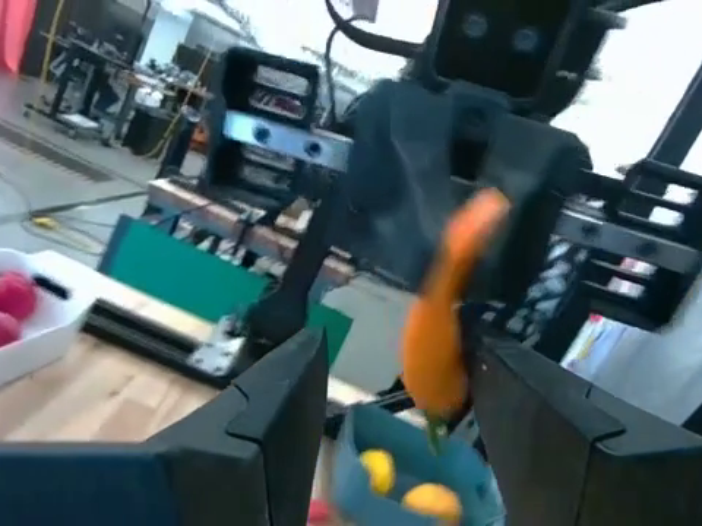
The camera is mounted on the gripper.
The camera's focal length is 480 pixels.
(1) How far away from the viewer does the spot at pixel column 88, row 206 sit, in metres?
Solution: ~3.700 m
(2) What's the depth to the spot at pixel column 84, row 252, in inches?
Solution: ~116.7 in
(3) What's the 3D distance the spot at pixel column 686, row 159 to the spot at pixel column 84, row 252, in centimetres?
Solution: ~316.0 cm
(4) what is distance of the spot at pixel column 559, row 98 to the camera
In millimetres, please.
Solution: ~176 mm
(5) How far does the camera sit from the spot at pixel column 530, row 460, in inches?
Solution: ~3.0 in
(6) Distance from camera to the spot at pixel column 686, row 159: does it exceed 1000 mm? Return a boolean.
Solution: false
